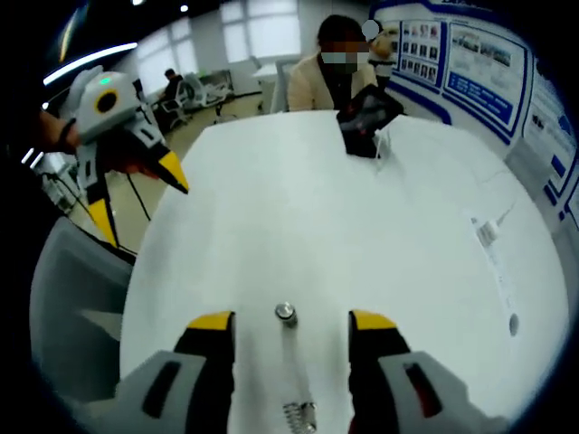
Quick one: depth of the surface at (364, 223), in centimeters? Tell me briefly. Relative to the camera, the surface at (364, 223) sits at a depth of 24.2 centimeters.
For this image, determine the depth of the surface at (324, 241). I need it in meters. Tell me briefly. The estimated depth of the surface at (324, 241) from the camera is 0.229 meters.
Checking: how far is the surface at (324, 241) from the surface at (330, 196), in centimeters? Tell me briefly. From the surface at (324, 241) to the surface at (330, 196) it is 8.0 centimeters.
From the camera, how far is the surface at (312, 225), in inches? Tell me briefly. The depth of the surface at (312, 225) is 9.7 inches.
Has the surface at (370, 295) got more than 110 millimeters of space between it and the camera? Yes
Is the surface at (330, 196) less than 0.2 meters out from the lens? No
